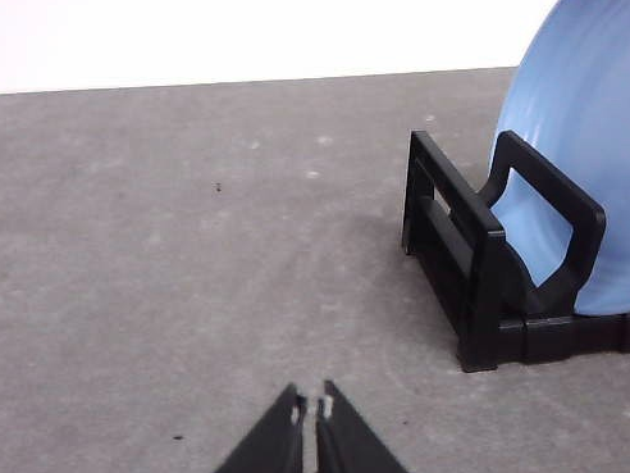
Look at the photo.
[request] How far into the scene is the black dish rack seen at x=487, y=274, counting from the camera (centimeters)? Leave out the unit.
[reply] 25.8
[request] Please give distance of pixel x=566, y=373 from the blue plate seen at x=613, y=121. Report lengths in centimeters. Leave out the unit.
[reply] 14.2
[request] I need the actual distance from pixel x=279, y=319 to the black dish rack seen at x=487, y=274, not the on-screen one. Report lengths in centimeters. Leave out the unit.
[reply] 12.0
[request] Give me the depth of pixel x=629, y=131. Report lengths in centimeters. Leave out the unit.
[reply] 31.2
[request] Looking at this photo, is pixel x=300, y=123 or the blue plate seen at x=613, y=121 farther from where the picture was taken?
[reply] pixel x=300, y=123
